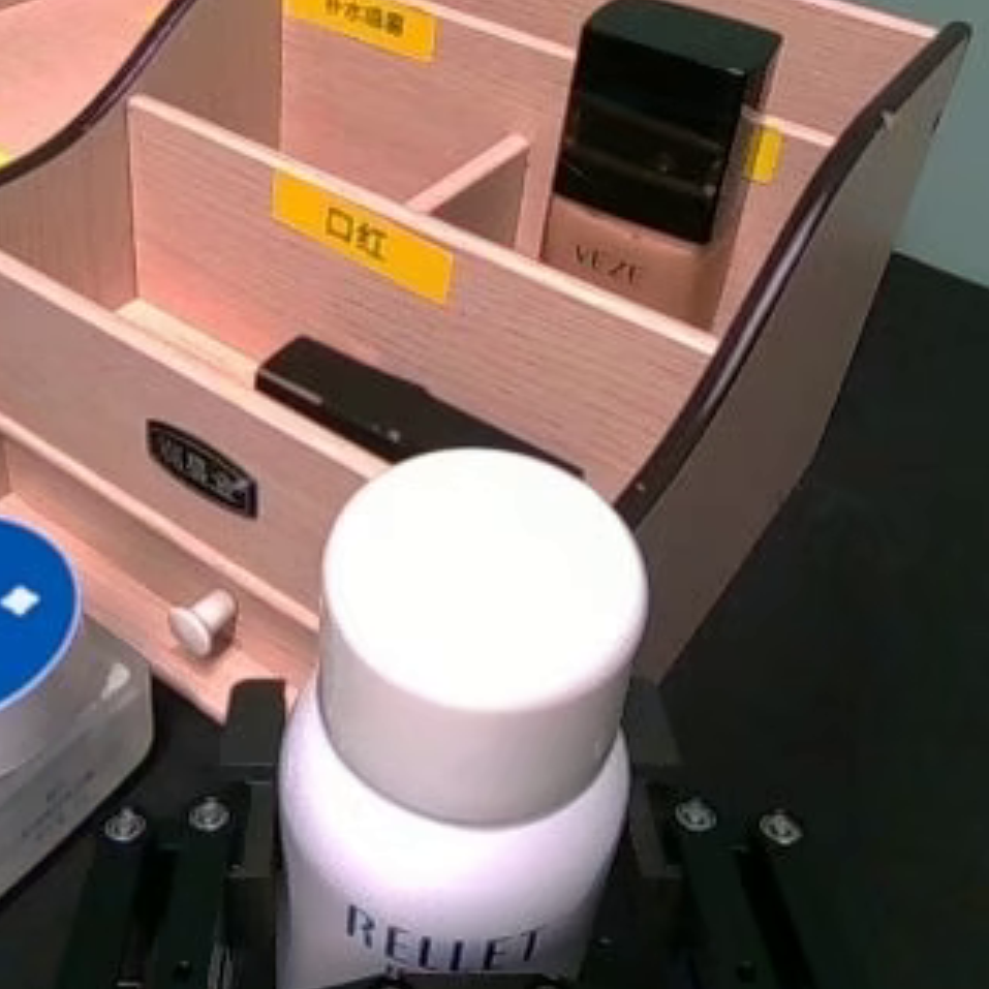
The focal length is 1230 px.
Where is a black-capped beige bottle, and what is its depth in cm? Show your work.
Location: (665, 75)
Edges: (566, 134), (729, 174)
Size in pixels = √((729 - 566)² + (174 - 134)²) = 168 px
Physical size ≈ 3.5 cm
Distance = focal length · physical size / size in pixels = 1230 · 3.5 / 168 = 25.6 cm
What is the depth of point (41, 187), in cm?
29.0
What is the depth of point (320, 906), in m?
0.14
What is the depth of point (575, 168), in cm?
26.6
